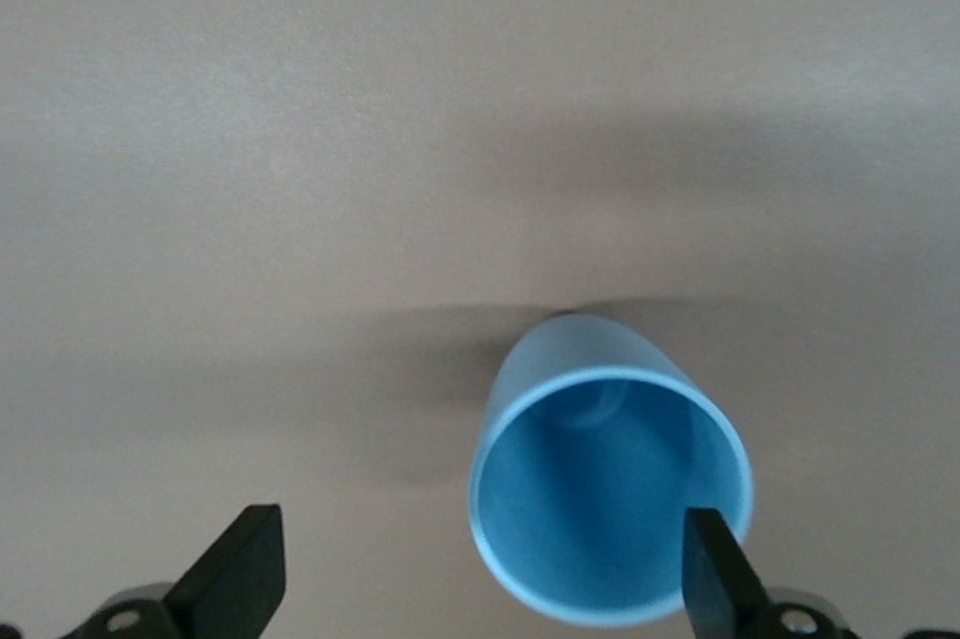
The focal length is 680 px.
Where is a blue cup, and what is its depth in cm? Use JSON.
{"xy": [603, 442], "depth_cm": 26.7}
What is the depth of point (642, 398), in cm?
27.1
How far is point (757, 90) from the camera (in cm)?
25.8
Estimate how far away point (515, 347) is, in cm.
25.9
